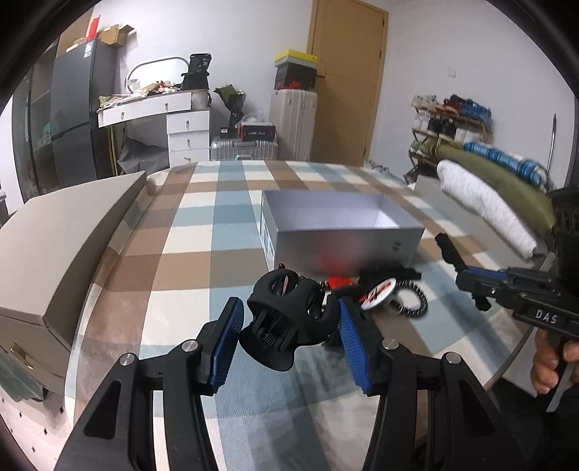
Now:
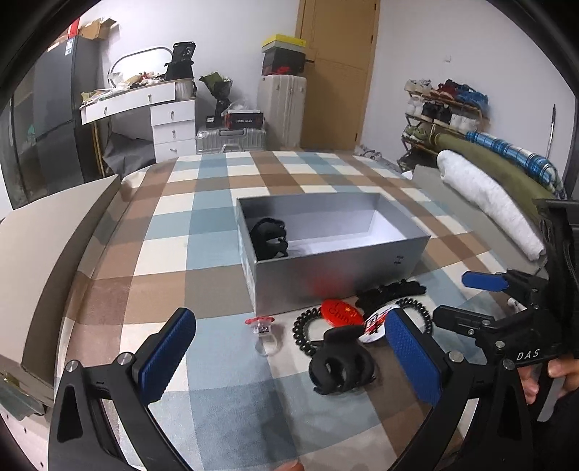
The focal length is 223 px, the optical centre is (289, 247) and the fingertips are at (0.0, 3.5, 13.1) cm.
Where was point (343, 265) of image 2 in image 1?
[350, 247]
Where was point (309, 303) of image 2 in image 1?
[319, 277]
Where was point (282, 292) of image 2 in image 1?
[296, 263]
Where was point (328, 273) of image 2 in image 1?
[336, 252]
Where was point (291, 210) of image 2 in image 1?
[306, 204]
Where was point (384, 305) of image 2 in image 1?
[383, 282]
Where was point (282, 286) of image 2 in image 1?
[297, 257]
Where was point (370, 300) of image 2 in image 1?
[370, 278]
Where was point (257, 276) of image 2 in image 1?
[278, 247]
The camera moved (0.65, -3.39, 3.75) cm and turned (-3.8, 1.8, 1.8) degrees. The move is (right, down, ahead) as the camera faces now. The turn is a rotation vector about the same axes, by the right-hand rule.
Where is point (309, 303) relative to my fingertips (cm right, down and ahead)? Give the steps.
Match in image 1: (319, 277)
Lens distortion: small
Without the rotation = (319, 277) rotated by (3.8, -1.8, -1.8) degrees = (312, 261)
Parallax in y = 261 - 303 = -42 px
Pixels from centre = 261 - 247 = 14 px
Depth = (focal length * move down - pixels from centre * move ahead) / parallax = (223 * (-3.39) - 14 * 3.75) / (-42) = (-755.97 - 52.5) / (-42) = -808.47 / (-42) = 19.2 cm
Right of the camera = (x - centre x) * depth / focal length = (309 - 289) * 19.2 / 223 = 1.7 cm
Down from the camera = (y - centre y) * depth / focal length = (303 - 247) * 19.2 / 223 = 4.8 cm
From the fingertips = (right, down, depth) - fingertips = (1.7, 4.8, 19.2) - (0.0, 3.5, 13.1) = (1.7, 1.3, 6.1) cm
Between the fingers? no
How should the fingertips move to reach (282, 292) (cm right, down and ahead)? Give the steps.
Match in image 1: (296, 263)
Lens distortion: small
Without the rotation = (296, 263) rotated by (3.8, -1.8, -1.8) degrees = (289, 248)
Parallax in y = 248 - 292 = -44 px
Pixels from centre = 248 - 247 = 1 px
Depth = (focal length * move down - pixels from centre * move ahead) / parallax = (223 * (-3.39) - 1 * 3.75) / (-44) = (-755.97 - 3.75) / (-44) = -759.72 / (-44) = 17.3 cm
Right of the camera = (x - centre x) * depth / focal length = (282 - 289) * 17.3 / 223 = -0.5 cm
Down from the camera = (y - centre y) * depth / focal length = (292 - 247) * 17.3 / 223 = 3.5 cm
From the fingertips = (right, down, depth) - fingertips = (-0.5, 3.5, 17.3) - (0.0, 3.5, 13.1) = (-0.5, 0.0, 4.2) cm
Between the fingers? no
